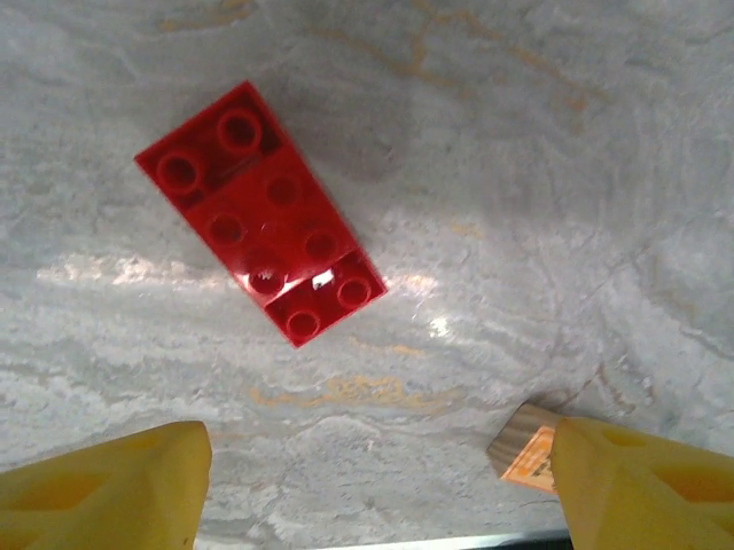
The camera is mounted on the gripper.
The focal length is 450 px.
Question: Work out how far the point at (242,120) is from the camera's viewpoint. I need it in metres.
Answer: 0.099 m

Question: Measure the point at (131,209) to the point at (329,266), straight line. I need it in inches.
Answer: 2.3 in

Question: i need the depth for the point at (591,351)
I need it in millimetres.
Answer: 174 mm

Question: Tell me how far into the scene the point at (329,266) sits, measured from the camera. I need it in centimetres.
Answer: 11.5 cm

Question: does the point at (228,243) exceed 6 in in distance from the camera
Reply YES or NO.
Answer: NO

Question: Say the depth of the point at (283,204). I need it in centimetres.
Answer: 10.5 cm

